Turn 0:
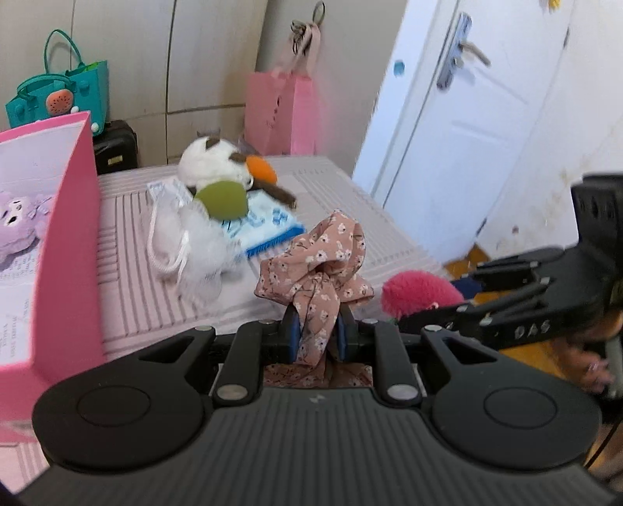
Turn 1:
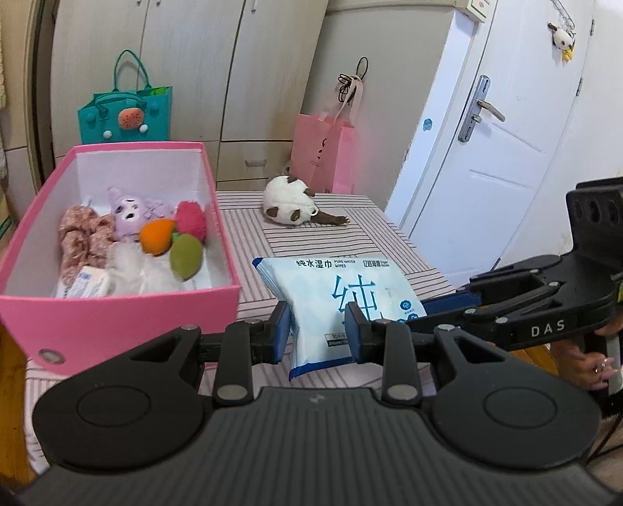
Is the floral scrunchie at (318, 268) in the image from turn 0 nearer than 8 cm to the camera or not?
no

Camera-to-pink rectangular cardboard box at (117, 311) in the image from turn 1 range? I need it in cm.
15.4

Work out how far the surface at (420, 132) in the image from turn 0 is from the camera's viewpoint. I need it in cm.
68.8

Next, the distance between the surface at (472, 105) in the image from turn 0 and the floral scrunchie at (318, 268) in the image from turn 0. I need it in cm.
83.8

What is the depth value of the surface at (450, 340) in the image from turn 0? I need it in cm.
8.5

